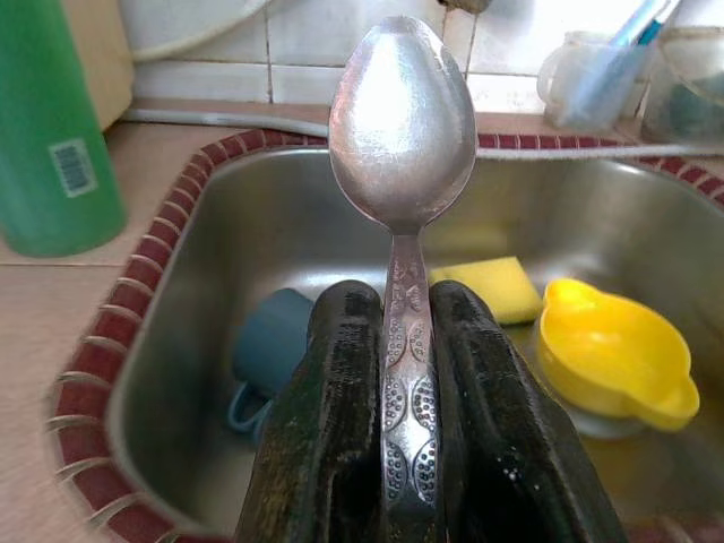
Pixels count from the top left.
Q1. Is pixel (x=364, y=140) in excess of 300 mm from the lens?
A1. No.

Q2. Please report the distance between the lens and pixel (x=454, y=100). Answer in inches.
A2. 4.6 in.

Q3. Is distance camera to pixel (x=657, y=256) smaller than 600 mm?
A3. Yes.

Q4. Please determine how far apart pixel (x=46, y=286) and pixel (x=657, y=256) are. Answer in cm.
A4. 43.7 cm.

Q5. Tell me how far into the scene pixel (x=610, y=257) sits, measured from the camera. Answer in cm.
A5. 42.8 cm.

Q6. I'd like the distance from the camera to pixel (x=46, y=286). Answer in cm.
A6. 21.0 cm.

